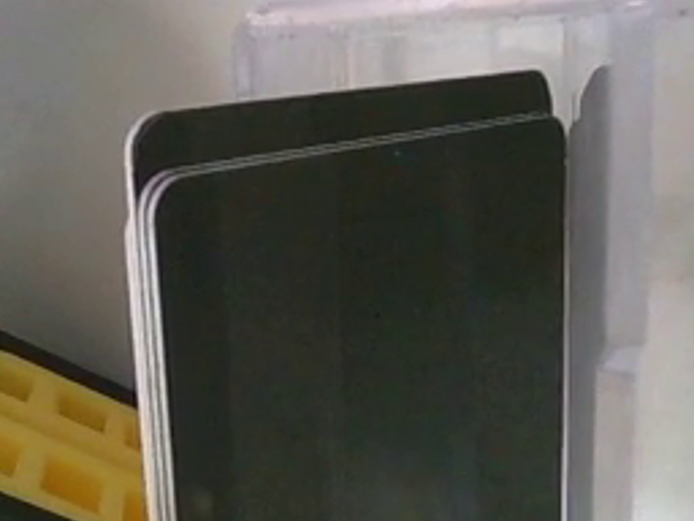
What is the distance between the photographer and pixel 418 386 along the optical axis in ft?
0.32

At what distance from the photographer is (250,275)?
8.3 cm

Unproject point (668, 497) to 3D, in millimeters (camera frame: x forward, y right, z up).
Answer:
(125, 36, -27)

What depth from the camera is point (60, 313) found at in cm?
16.7

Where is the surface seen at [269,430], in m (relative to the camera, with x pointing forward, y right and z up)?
(0.086, -0.006, -0.014)

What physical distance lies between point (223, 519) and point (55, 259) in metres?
0.09

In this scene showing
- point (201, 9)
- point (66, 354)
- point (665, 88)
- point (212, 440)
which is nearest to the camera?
point (212, 440)

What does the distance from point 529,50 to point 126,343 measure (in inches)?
2.97

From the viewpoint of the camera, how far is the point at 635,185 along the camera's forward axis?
0.12 metres

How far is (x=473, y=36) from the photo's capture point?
0.413 feet

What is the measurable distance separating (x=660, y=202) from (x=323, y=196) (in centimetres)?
4.8

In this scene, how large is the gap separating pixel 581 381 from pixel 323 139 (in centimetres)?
5.2

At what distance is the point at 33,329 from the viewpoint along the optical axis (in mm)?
171

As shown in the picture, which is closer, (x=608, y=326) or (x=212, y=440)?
(x=212, y=440)

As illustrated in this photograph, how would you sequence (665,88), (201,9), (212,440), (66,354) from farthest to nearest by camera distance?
(66,354) > (201,9) > (665,88) > (212,440)

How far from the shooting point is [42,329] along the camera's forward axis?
6.69 inches

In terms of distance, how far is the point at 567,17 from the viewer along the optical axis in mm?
120

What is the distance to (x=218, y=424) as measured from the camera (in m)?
0.08

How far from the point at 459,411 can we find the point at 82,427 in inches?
2.42

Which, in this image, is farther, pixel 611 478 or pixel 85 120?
pixel 85 120

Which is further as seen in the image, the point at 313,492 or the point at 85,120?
the point at 85,120

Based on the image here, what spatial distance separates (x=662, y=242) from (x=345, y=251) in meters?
0.05

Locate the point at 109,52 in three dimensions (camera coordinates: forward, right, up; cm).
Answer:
(15.1, -3.4, 3.0)
